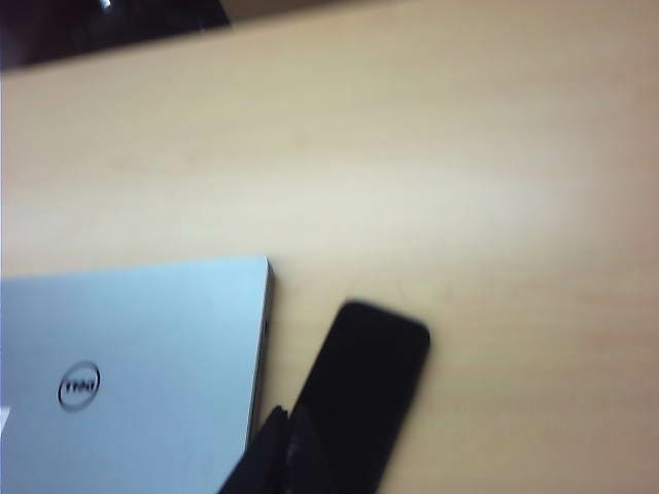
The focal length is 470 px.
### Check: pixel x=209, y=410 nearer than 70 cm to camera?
yes

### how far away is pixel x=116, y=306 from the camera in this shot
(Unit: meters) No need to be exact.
0.44 m

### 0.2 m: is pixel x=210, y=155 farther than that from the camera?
yes

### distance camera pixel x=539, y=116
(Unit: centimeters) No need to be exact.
46 cm

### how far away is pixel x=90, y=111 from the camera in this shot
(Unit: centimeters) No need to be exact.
64 cm

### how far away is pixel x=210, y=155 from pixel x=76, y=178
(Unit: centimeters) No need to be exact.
18 cm

